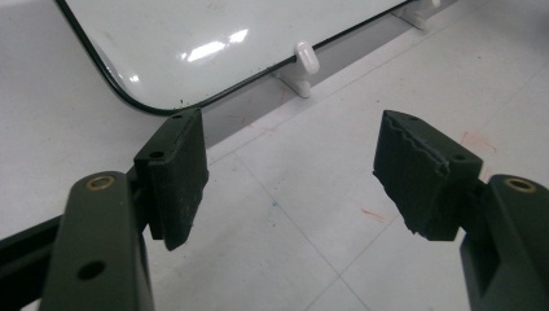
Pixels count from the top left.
Operator: I'd like to know the distance between the spot at (385, 217) and the clip at (306, 60). Use cm. Reply in plain English.
Robot: 10.9 centimeters or so.
Operator: The spot at (298, 136) to the spot at (220, 196), how far? Use cm. Reply in plain English.
Robot: Roughly 6.6 centimeters.
Operator: Which one is more distant from the lens: the clip at (306, 60) or the spot at (168, 131)? Reply in plain English.
Robot: That would be the clip at (306, 60).
Operator: Camera-to-spot at (385, 217) range? Use cm. Reply in plain English.
Robot: Maybe 16.4 centimeters.
Operator: Now find how far the spot at (168, 131) is from the spot at (541, 130). Use cm. Reply in plain English.
Robot: Estimated: 28.4 centimeters.
Operator: Say which is more distant from the camera: the spot at (298, 136) or the spot at (220, 196). Reply in plain English.
Robot: It's the spot at (298, 136).
Operator: Estimate the distance between the camera and the spot at (541, 130). Use cm. Reply in plain English.
Robot: I'd say 22.5 centimeters.
